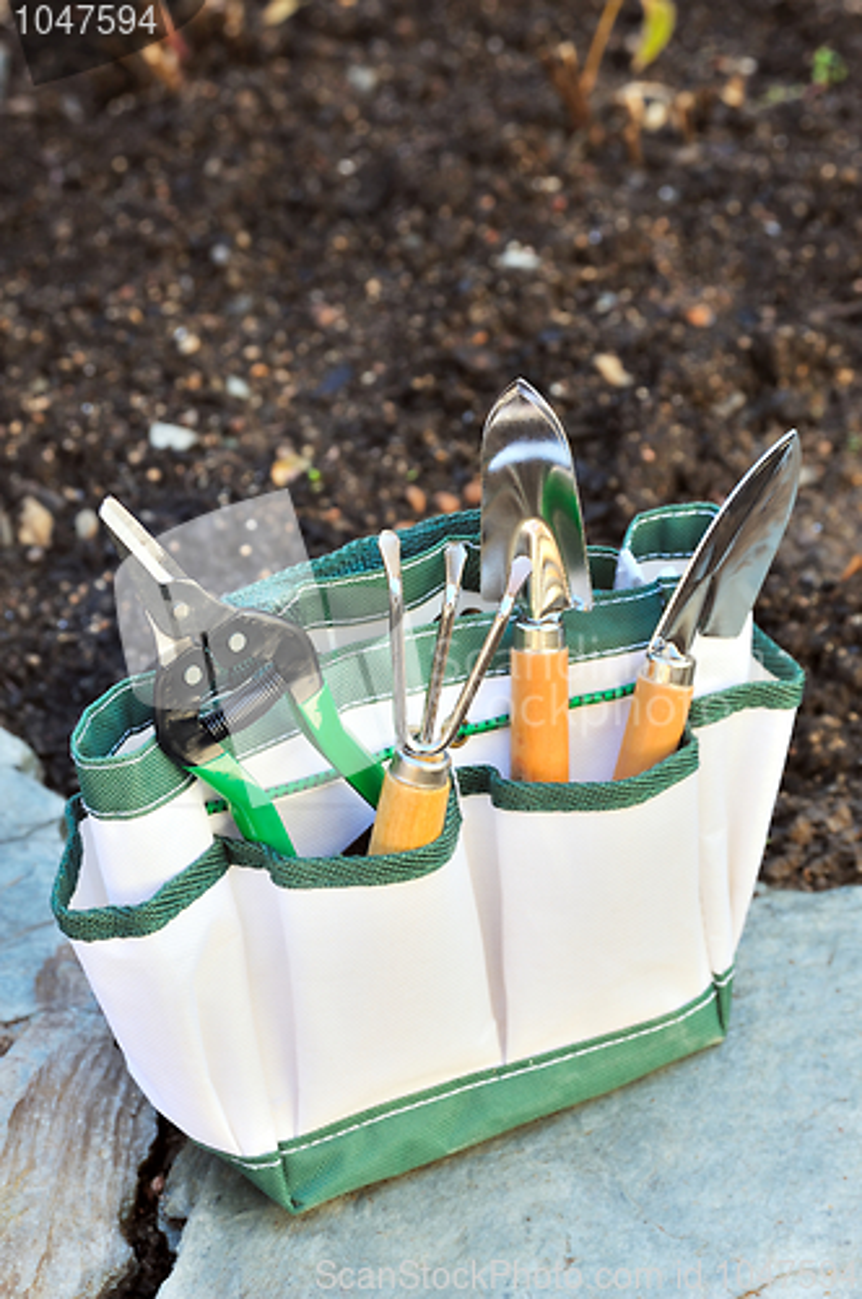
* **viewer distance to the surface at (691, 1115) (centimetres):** 80.2
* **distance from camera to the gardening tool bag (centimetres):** 73.5
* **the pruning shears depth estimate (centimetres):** 70.5
